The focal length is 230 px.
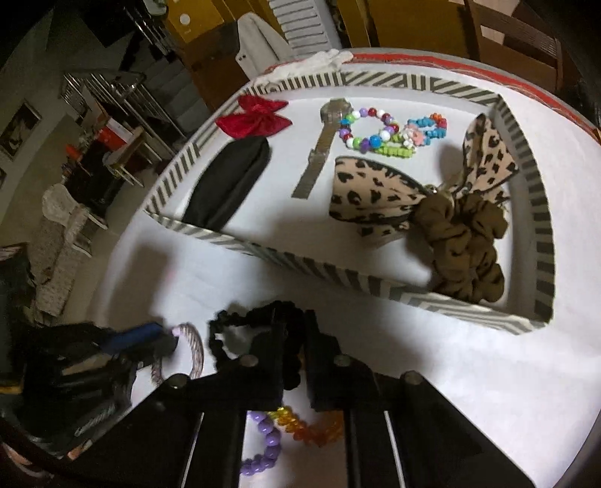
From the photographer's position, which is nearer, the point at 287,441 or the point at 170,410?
the point at 170,410

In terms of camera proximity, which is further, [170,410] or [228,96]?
[228,96]

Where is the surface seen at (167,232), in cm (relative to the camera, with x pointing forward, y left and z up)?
(22.8, 13.6, 2.7)

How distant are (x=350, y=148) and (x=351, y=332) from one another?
0.500 ft

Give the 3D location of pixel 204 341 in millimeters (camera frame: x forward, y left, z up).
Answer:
(155, 64, -63)

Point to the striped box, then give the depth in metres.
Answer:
(301, 263), 0.121 metres

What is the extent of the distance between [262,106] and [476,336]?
12.38 inches

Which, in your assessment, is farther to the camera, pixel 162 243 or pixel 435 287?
pixel 162 243

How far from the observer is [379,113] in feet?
0.607

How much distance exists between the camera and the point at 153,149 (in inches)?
79.02

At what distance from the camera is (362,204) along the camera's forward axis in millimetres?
120

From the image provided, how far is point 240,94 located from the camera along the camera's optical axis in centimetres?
25.8

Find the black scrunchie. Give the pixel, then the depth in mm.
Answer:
(240, 323), 139 mm

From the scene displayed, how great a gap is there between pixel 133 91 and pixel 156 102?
0.276 metres

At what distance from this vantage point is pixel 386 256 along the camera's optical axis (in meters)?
0.133

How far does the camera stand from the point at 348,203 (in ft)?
0.399

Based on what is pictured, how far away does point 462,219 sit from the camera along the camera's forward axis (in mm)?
99

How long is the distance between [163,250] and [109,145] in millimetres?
2848

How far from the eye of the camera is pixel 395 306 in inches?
4.73
